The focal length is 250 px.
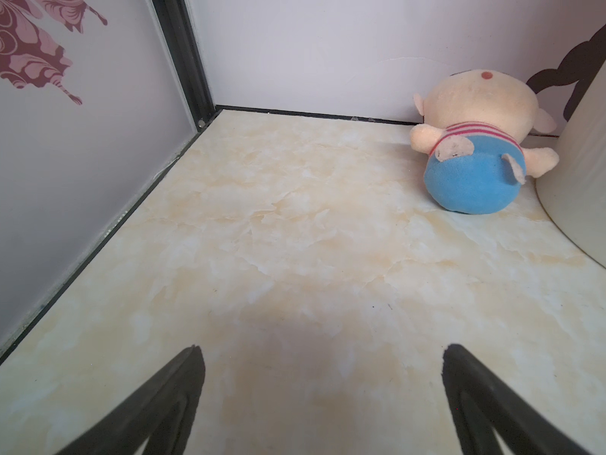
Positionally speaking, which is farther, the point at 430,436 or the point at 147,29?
the point at 147,29

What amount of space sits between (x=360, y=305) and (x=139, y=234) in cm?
21.6

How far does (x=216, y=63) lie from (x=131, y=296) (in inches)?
14.08

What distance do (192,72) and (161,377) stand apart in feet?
1.439

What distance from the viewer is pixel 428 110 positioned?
0.282 m

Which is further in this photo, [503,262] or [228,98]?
[228,98]

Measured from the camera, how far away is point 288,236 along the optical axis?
24.6 cm

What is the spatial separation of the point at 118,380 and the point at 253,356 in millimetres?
85

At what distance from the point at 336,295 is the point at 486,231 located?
16.2 centimetres

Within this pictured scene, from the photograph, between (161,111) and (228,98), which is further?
(228,98)

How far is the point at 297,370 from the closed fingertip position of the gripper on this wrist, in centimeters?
8.8

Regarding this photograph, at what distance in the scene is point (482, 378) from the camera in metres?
0.075

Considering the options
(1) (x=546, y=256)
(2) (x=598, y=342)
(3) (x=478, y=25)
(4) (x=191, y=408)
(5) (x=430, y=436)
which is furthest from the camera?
(3) (x=478, y=25)

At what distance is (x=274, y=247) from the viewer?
0.238 m

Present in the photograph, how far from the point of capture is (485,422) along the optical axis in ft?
0.252

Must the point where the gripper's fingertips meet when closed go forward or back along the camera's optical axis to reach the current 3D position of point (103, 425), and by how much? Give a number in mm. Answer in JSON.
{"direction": "back", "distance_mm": 30}

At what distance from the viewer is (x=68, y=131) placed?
271 millimetres

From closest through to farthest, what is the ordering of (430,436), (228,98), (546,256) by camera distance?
(430,436), (546,256), (228,98)

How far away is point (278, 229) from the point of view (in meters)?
0.252

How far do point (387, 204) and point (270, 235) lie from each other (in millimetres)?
128

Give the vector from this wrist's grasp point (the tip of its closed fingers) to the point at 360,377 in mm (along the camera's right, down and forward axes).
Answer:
(33, 45, 72)

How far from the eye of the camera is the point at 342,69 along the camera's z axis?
14.87 inches

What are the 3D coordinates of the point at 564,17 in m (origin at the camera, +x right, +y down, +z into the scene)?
(0.329, -0.247, 0.285)

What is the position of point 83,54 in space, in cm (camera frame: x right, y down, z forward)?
(-22.7, -16.9, 27.5)

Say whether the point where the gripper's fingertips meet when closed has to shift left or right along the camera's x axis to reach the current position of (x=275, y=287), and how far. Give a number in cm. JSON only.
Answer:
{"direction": "left", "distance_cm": 2.7}

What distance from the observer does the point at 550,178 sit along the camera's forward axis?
0.240m

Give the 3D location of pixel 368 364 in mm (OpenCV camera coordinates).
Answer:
(45, 86, 172)
